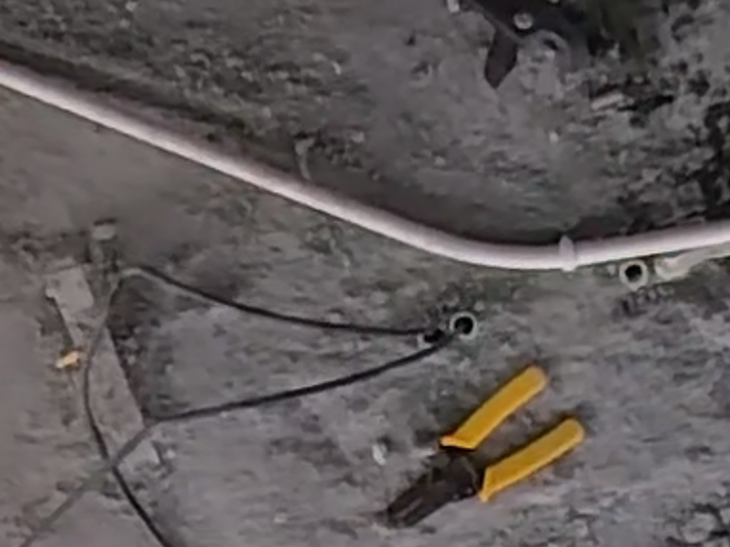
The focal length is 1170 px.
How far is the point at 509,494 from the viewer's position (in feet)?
2.816

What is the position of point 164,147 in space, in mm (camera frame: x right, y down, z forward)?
(-144, -91, 871)

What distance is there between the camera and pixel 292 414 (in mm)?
876

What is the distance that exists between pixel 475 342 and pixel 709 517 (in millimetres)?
224

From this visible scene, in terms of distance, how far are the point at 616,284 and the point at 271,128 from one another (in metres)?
0.275

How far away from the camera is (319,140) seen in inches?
33.74

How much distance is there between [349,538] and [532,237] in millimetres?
263

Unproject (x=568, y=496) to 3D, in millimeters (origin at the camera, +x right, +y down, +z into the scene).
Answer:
(152, 166, 861)

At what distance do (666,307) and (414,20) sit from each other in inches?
10.95

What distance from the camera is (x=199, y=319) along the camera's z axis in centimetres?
87.5

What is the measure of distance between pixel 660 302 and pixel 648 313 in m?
0.012

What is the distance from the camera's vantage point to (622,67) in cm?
83.3

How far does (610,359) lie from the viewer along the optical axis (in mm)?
849

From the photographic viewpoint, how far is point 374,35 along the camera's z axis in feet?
2.800

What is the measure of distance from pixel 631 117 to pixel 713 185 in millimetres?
79

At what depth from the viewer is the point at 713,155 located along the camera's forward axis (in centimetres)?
83.9

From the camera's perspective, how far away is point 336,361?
87.1 cm

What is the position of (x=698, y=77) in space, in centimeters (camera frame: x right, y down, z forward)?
(24.1, -14.2, 83.3)
